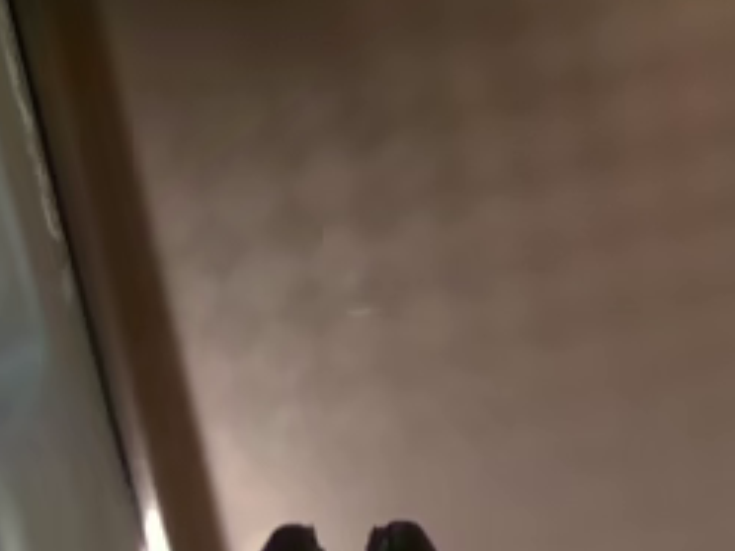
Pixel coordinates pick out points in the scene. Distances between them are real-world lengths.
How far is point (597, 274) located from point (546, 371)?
0.026 metres

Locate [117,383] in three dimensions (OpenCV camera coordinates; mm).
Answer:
(-55, 24, 210)

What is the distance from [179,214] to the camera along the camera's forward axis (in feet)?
0.681

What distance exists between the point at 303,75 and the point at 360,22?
17mm

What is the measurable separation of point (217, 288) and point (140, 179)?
0.029m

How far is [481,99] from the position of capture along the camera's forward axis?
0.219 m

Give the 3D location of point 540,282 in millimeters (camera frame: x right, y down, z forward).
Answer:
(41, 2, 230)

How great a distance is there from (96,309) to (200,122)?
46mm

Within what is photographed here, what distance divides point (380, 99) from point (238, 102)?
32 mm

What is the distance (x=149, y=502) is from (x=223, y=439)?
0.070ft

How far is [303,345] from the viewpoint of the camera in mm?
219

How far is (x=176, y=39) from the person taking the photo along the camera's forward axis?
20.2cm

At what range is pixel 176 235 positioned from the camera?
0.208 metres

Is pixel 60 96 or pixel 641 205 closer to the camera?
pixel 60 96

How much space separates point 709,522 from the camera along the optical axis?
0.251 m

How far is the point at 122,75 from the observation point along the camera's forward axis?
200 mm

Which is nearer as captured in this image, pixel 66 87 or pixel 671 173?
pixel 66 87

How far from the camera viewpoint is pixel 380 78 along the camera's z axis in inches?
8.39

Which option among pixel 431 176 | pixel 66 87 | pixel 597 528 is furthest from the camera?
pixel 597 528

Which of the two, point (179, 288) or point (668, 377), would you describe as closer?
point (179, 288)

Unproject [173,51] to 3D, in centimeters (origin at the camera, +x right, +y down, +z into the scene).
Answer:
(-4.1, -4.8, 20.2)

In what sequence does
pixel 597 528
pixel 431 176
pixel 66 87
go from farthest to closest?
pixel 597 528
pixel 431 176
pixel 66 87

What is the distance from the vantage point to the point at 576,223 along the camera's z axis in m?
0.229
